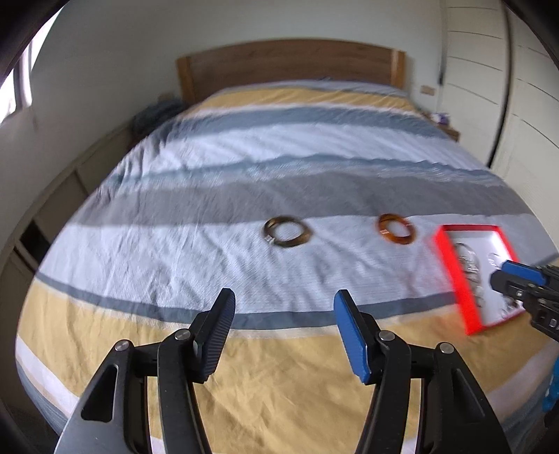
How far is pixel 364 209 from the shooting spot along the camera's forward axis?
408 millimetres

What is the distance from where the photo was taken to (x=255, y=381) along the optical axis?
0.21 m

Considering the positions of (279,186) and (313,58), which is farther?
(313,58)

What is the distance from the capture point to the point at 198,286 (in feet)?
1.01

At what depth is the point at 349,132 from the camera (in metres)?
0.73

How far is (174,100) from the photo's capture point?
1.36 metres

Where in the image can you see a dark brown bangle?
(288,235)

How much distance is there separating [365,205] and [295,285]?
0.757 feet

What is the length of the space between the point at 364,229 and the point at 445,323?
0.22 metres

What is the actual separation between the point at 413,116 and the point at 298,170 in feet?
3.52

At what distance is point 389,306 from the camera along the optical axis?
26.7 cm

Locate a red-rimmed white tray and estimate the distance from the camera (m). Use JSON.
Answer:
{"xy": [450, 272], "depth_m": 0.285}

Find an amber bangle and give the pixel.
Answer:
[396,234]

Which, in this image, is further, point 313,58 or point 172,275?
point 313,58

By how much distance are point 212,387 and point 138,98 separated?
216.1 centimetres

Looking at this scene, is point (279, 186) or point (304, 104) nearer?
point (279, 186)

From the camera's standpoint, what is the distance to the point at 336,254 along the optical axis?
33.7cm

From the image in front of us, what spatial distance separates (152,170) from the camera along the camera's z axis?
612 millimetres

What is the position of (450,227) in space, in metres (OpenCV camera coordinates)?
(0.318, -0.019, 0.324)

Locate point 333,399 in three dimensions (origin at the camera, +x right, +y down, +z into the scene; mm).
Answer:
(55, 184, 189)
